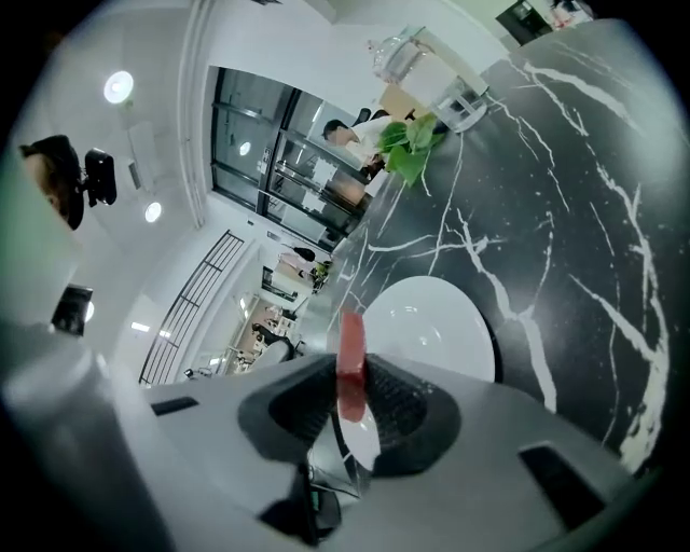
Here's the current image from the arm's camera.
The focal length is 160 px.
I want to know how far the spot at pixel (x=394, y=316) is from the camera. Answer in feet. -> It's about 0.5 ft away.
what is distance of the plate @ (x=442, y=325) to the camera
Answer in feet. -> Close to 0.3 ft.
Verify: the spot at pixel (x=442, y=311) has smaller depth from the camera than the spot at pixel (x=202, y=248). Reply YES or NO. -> YES
